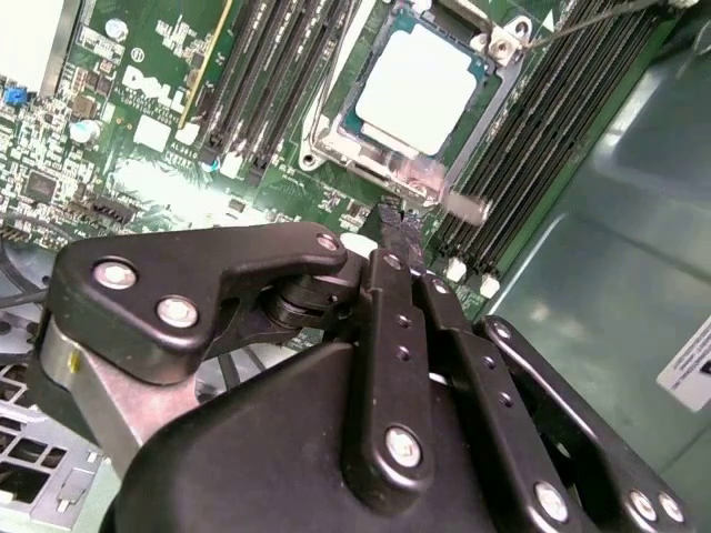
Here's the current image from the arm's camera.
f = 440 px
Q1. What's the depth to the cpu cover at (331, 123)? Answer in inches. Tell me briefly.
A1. Roughly 7.7 in.

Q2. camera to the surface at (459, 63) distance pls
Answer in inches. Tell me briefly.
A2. The surface at (459, 63) sits about 7.4 in away.

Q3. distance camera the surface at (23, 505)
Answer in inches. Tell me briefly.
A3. About 6.7 in from the camera.

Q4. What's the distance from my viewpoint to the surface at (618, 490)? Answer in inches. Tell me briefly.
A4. It's about 3.1 in away.

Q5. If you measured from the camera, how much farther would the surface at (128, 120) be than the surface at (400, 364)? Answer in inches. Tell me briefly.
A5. Estimated 4.4 in.

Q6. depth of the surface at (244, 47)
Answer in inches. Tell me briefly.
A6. It's 7.1 in away.

